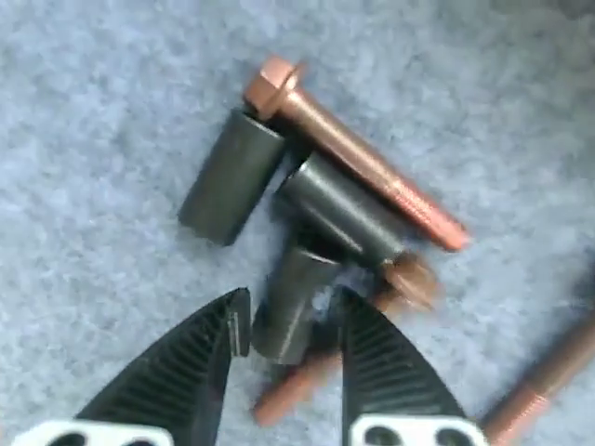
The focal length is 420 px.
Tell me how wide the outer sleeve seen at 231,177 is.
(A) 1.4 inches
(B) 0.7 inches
(B)
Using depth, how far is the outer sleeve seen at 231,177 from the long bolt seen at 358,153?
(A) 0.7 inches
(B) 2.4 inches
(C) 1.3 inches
(C)
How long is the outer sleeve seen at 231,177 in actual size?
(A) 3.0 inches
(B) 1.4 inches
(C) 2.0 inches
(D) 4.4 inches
(B)
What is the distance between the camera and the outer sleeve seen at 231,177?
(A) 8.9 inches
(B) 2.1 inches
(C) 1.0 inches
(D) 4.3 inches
(D)
